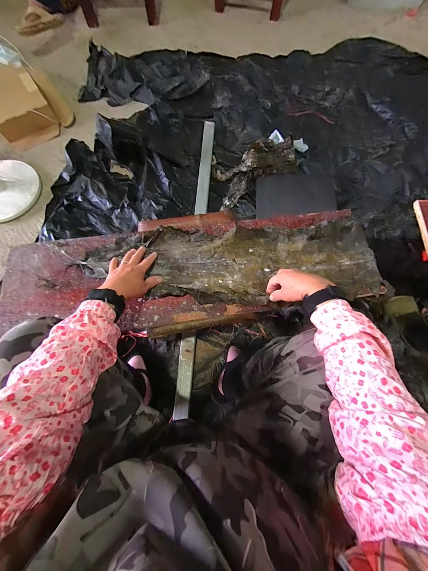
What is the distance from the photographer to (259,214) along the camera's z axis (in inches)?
36.52

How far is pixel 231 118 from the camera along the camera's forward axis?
1088 millimetres

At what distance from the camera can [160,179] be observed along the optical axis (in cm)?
94.3

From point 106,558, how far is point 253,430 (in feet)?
0.86

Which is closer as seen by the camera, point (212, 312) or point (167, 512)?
point (167, 512)

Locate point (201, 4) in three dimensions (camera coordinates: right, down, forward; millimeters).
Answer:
(-75, -1753, 1351)

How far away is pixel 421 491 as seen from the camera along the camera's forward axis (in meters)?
0.19

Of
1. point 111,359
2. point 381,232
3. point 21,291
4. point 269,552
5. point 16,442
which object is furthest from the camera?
point 381,232

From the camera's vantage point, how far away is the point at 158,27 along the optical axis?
4.221ft

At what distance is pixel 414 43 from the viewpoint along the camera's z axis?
1351 millimetres

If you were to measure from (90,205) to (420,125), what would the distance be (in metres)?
1.66

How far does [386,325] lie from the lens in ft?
2.69

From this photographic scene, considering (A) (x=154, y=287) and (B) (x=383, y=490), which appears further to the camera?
(A) (x=154, y=287)

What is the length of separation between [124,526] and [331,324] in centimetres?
33.5

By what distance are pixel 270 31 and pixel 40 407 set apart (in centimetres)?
192.4

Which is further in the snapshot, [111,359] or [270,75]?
[270,75]

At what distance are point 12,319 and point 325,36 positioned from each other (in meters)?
2.22

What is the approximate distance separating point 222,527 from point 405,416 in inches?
8.94

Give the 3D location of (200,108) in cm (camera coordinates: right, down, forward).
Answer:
(-6.6, -88.7, 108.7)

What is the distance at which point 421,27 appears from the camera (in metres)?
1.37

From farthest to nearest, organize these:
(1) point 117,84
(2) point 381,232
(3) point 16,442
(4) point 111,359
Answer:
(1) point 117,84 → (2) point 381,232 → (4) point 111,359 → (3) point 16,442

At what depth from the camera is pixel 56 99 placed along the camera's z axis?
1029mm

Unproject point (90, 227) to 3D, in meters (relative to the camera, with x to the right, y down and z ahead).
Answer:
(-0.504, -0.235, 0.887)
